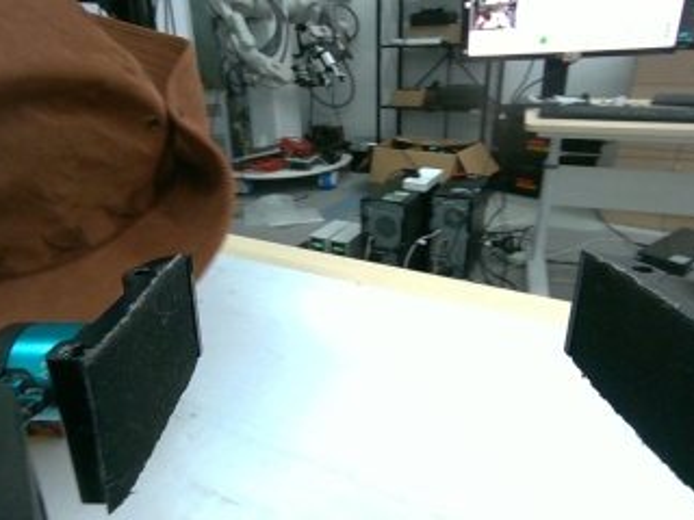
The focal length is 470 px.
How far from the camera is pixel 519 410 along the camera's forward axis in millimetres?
296

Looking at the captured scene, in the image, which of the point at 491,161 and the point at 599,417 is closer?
the point at 599,417

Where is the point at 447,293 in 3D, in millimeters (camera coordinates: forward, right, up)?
(453, 96, -32)

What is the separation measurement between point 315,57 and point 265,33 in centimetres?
32.9

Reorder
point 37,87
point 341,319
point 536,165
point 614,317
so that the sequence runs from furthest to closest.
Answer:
1. point 536,165
2. point 341,319
3. point 37,87
4. point 614,317

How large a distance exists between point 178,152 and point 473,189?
1599mm

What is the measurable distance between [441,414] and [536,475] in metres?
0.062

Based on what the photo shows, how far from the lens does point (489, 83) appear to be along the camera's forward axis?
9.574 ft

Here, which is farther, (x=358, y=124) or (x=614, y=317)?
(x=358, y=124)

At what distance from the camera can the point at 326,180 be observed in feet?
9.990

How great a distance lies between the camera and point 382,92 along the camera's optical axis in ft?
10.854

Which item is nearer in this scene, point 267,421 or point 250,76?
point 267,421

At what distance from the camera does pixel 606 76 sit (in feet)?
8.301

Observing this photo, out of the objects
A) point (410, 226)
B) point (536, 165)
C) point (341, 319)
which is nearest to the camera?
point (341, 319)

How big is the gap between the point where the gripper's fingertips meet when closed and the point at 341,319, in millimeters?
287

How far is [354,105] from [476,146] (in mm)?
1095

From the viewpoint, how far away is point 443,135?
10.609ft

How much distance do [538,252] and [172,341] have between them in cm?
181.3

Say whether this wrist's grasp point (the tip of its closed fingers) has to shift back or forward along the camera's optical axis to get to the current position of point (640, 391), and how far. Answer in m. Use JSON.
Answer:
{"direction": "back", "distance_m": 0.029}

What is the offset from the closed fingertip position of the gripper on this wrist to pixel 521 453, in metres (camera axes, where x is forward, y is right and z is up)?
(0.153, 0.092, -0.102)

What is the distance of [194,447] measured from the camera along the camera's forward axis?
0.892ft

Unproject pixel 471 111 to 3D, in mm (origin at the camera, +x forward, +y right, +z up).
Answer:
(3054, 802, 958)

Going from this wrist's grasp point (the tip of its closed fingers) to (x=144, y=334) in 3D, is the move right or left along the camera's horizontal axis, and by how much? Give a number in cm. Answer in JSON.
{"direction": "left", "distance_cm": 3.9}

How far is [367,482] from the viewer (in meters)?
0.250

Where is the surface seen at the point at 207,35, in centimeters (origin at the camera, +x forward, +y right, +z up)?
(271.8, -81.8, 131.2)

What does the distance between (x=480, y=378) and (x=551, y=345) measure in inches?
2.87

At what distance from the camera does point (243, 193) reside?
292.4cm
